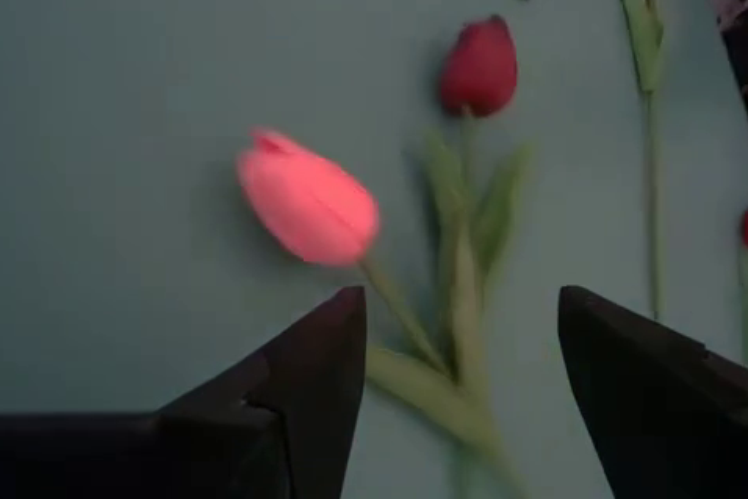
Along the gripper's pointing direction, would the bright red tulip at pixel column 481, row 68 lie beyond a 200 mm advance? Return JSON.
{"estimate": false}
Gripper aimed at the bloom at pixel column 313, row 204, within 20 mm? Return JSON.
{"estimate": false}
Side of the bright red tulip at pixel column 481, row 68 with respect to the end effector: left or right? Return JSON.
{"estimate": "right"}
